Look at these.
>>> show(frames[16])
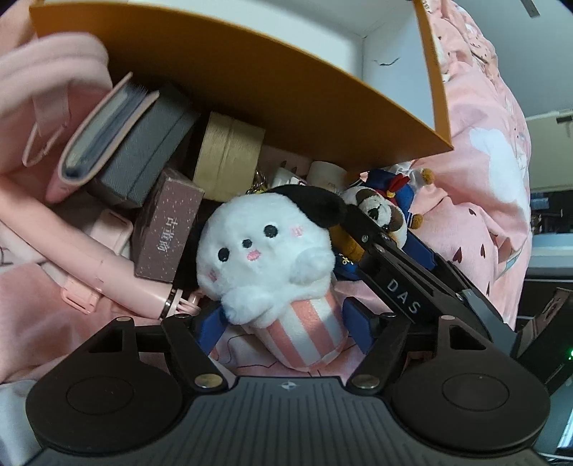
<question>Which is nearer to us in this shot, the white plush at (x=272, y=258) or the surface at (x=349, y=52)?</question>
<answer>The white plush at (x=272, y=258)</answer>
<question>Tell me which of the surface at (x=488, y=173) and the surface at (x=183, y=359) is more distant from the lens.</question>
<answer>The surface at (x=488, y=173)</answer>
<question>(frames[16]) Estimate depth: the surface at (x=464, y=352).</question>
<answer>~63 mm</answer>
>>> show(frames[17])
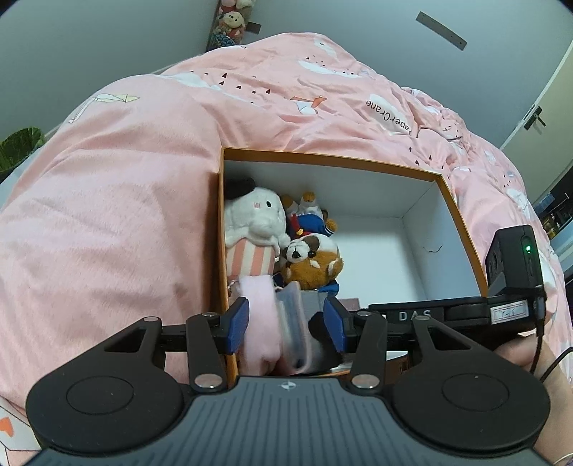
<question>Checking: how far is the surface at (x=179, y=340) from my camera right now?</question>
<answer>~87 mm</answer>
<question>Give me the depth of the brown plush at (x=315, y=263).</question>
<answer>~256 mm</answer>
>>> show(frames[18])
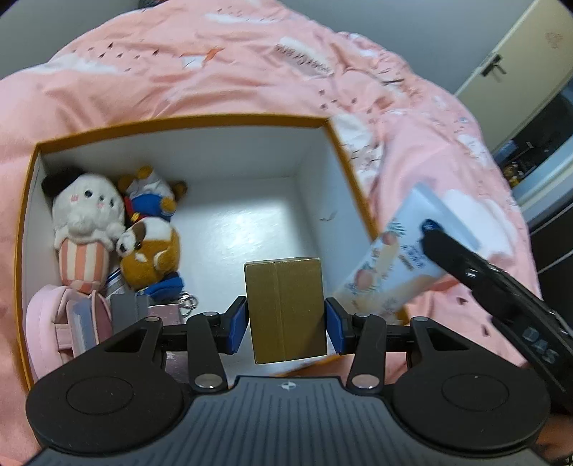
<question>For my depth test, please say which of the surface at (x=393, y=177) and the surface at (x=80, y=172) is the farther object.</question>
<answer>The surface at (x=393, y=177)</answer>
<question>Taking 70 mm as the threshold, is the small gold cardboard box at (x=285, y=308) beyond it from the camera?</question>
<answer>Yes</answer>
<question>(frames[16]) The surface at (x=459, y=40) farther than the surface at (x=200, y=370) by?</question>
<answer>~348 mm</answer>
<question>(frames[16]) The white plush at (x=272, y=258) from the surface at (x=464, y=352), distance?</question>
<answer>~95 mm</answer>
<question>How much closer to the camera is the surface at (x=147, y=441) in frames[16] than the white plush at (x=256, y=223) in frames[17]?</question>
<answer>208 mm</answer>
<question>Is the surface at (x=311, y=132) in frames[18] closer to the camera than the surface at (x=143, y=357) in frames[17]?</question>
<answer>No</answer>
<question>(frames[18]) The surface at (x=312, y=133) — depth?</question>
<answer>~253 mm</answer>
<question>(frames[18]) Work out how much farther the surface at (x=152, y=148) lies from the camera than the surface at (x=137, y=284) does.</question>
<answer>~28 mm</answer>
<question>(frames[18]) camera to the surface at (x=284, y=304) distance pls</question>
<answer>~128 mm</answer>
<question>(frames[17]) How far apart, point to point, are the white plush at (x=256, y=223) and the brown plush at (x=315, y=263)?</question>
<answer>~69 mm</answer>
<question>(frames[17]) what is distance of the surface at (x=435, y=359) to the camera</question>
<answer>~62 mm</answer>
